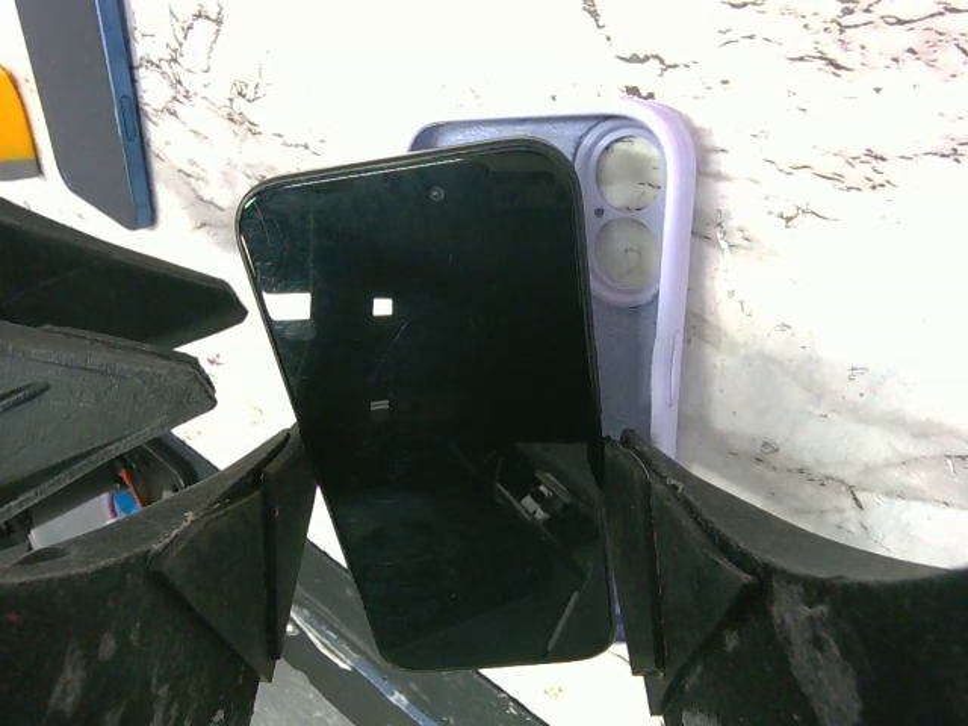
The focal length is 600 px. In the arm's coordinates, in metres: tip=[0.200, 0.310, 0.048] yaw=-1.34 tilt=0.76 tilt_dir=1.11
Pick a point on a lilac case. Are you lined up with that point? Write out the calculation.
Lilac case: at (637, 310)
Going straight down, the gripper lands at: (465, 445)
Offset right in the picture ~ 0.029 m
Offset up in the picture ~ 0.031 m
Picture right, in the arm's axes = (cos(yaw), sin(yaw)) = (cos(-1.34), sin(-1.34)) = (0.229, -0.973)
Picture up, in the arm's axes = (-sin(yaw), cos(yaw)) = (0.973, 0.229)
Move = offset right * picture right + offset up * picture up = 0.029 * (0.229, -0.973) + 0.031 * (0.973, 0.229) = (0.037, -0.021) m
Target = tip + move = (0.200, 0.310) + (0.037, -0.021) = (0.237, 0.289) m
Distance to move = sqrt(0.037**2 + (-0.021)**2) = 0.043 m
Lined up (within 0.02 m)? 0.043 >= 0.02, so no
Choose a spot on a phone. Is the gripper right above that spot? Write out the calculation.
Phone: at (418, 279)
Going straight down, the gripper lands at: (465, 445)
Offset right in the picture ~ -0.001 m
Offset up in the picture ~ 0.045 m
Picture right, in the arm's axes = (cos(yaw), sin(yaw)) = (cos(-1.34), sin(-1.34)) = (0.229, -0.973)
Picture up, in the arm's axes = (-sin(yaw), cos(yaw)) = (0.973, 0.229)
Move = offset right * picture right + offset up * picture up = -0.001 * (0.229, -0.973) + 0.045 * (0.973, 0.229) = (0.044, 0.011) m
Target = tip + move = (0.200, 0.310) + (0.044, 0.011) = (0.244, 0.321) m
Distance to move = sqrt(0.044**2 + 0.011**2) = 0.045 m
Lined up (within 0.02 m)? 0.045 >= 0.02, so no
